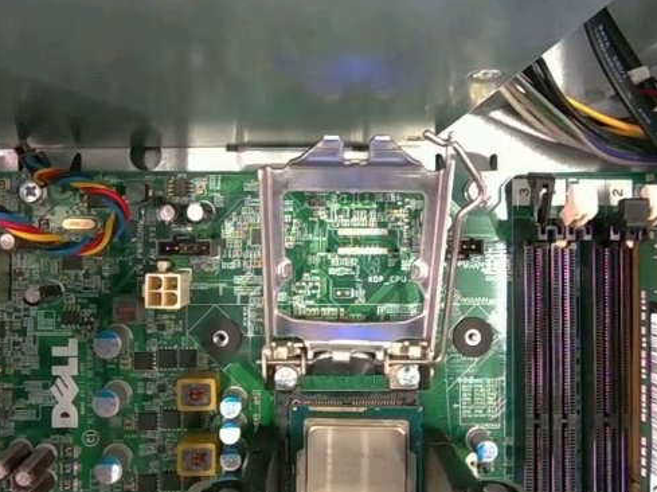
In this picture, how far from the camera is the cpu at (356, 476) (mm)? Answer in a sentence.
From the lens, the cpu at (356, 476) is about 153 mm away.

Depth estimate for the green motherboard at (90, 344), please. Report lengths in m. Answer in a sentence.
The depth of the green motherboard at (90, 344) is 0.157 m.

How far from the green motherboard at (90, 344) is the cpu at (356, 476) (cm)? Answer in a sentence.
A straight line from the cpu at (356, 476) to the green motherboard at (90, 344) would be 8.7 cm long.

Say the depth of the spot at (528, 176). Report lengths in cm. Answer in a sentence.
Measured from the camera, the spot at (528, 176) is 15.5 cm away.

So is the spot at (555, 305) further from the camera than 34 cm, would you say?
No

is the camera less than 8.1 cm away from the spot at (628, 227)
No

